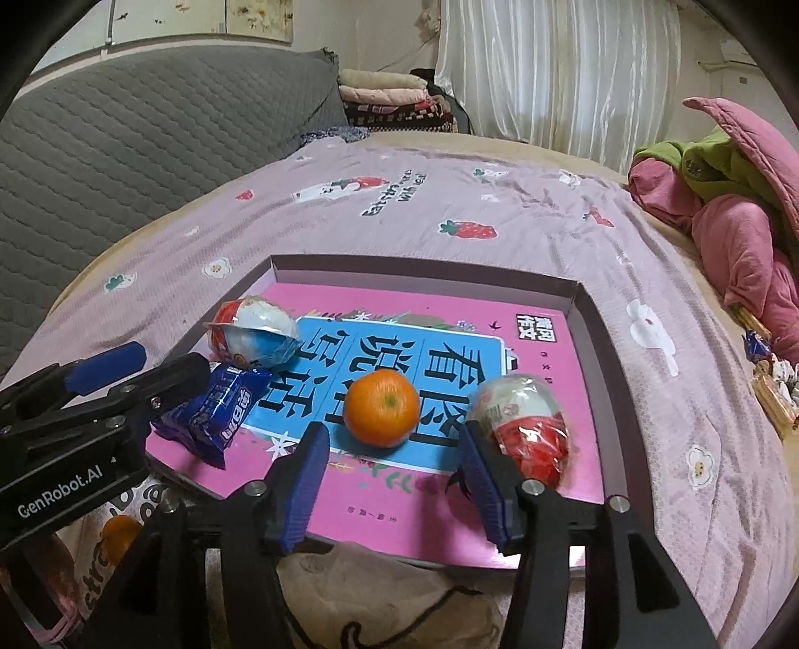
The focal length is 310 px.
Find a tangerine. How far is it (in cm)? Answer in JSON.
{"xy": [381, 404], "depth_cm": 14.7}
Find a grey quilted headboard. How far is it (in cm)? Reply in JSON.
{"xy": [225, 111], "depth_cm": 65.2}
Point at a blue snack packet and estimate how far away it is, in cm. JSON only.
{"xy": [206, 422], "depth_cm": 14.3}
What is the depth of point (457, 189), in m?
0.485
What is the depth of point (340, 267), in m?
0.278
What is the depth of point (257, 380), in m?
0.181
